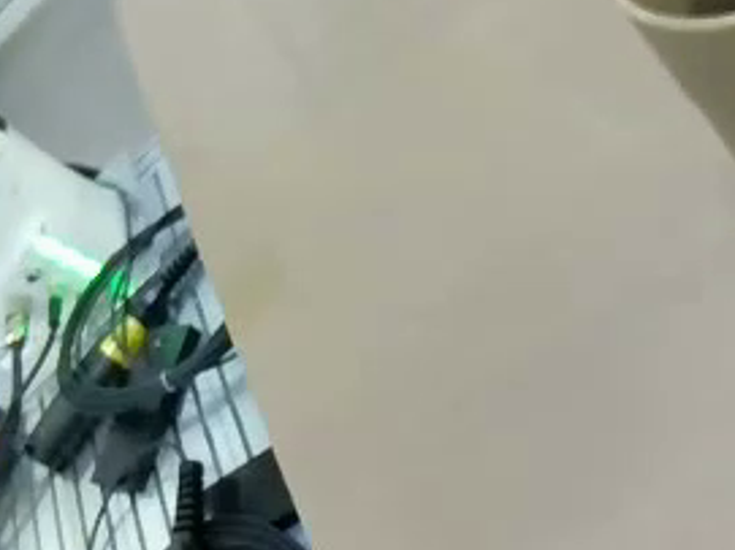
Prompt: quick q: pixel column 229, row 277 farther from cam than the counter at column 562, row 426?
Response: yes

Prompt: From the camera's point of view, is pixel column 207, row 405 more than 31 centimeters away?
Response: yes

